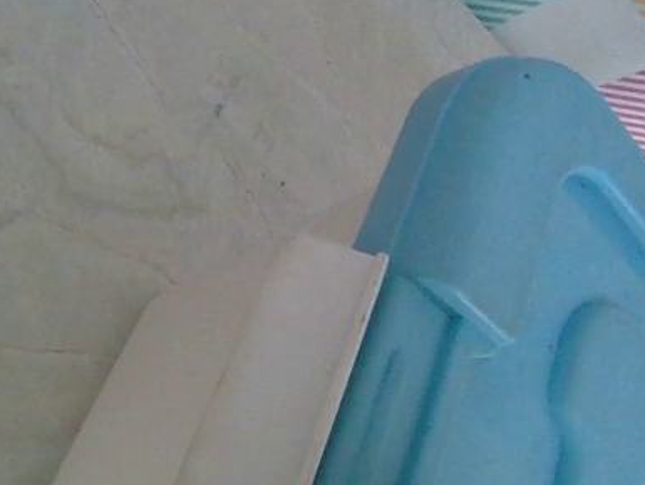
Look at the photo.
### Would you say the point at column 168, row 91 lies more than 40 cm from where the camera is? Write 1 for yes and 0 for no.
0

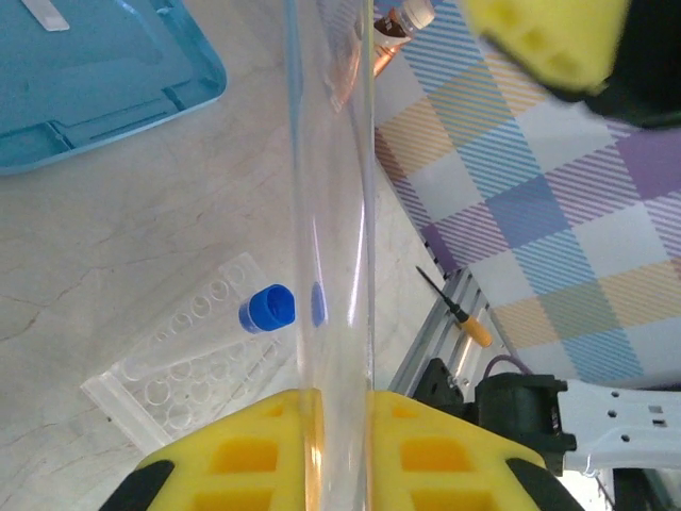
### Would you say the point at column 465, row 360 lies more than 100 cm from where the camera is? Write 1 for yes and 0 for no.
0

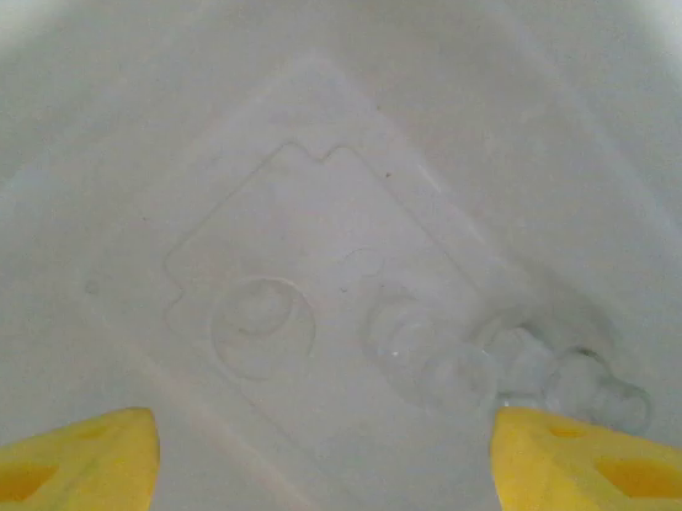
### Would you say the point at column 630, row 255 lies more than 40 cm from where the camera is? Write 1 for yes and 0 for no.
0

